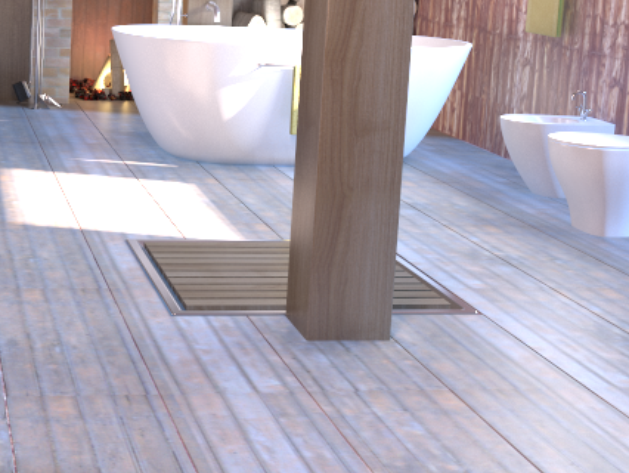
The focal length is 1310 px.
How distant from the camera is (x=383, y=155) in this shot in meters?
3.83

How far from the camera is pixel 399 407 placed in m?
3.41

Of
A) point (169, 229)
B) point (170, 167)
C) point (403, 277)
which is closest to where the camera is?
point (403, 277)

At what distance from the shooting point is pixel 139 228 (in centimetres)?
518

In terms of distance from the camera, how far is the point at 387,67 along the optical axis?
377 centimetres

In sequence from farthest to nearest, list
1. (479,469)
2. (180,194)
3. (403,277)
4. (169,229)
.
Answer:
(180,194), (169,229), (403,277), (479,469)

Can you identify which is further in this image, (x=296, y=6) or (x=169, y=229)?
(x=296, y=6)

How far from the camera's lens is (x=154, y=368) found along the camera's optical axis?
3540mm

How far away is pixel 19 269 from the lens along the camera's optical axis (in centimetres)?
443

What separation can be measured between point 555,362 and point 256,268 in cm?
120

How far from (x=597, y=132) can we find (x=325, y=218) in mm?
2914

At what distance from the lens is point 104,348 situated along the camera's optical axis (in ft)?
12.1

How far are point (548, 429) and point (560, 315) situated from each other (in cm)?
108

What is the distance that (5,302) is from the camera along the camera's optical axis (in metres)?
4.04

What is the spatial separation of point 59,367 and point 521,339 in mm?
1431

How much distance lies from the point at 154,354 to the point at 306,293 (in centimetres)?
51

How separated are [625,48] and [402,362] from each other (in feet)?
10.2

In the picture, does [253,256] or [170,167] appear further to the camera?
[170,167]

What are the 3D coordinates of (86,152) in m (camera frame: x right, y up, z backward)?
(-1.20, 0.44, -6.85)

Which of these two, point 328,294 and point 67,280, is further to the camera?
point 67,280

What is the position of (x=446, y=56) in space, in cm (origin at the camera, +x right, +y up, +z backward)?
(69, 94, -688)

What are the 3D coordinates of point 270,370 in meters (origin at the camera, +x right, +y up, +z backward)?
(-0.12, -0.36, -3.61)

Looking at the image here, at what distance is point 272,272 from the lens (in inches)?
181
